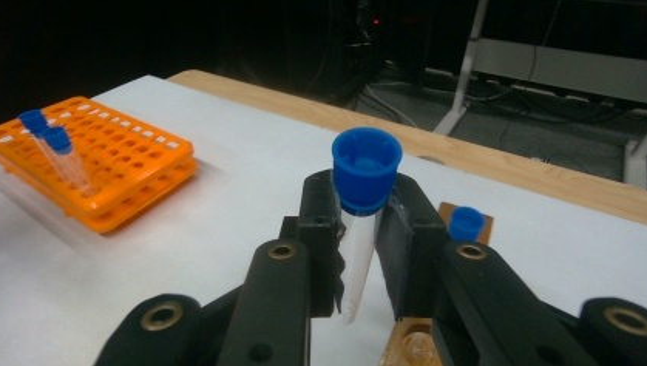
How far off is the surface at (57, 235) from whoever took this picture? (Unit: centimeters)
33.0cm

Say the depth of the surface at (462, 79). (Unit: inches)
61.1in

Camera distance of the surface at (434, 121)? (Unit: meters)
1.683m

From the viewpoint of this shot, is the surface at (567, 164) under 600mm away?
No

